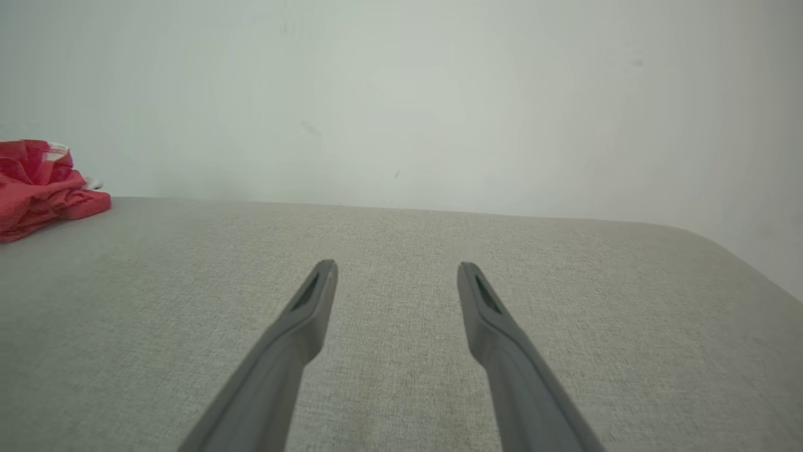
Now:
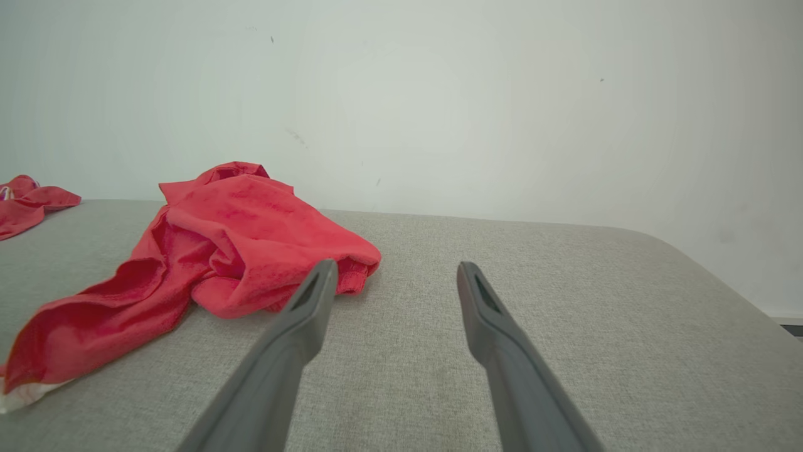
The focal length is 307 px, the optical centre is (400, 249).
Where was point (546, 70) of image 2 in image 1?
[579, 53]
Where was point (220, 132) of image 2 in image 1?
[234, 126]
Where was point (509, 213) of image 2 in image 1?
[535, 207]
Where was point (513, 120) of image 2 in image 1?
[542, 108]
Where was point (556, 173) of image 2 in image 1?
[588, 165]
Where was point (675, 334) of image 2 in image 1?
[738, 350]
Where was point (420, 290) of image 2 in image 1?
[448, 298]
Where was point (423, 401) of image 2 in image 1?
[458, 432]
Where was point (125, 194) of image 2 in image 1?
[141, 190]
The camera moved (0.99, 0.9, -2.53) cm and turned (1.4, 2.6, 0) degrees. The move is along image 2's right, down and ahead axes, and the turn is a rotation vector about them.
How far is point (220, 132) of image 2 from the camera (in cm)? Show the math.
In image 1: (234, 126)
Lens distortion: small
With the camera's turn undone = (234, 126) rotated by (-1.4, -2.6, 0) degrees = (217, 132)
Parallax in x = 217 - 220 = -3 px, too small to triangulate
Estimated depth ≈ 60.6 cm
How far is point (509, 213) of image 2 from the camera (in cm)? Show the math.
In image 1: (535, 207)
Lens distortion: small
With the camera's turn undone = (535, 207) rotated by (-1.4, -2.6, 0) degrees = (518, 215)
Parallax in x = 518 - 509 = 9 px, too small to triangulate
Estimated depth ≈ 61.7 cm
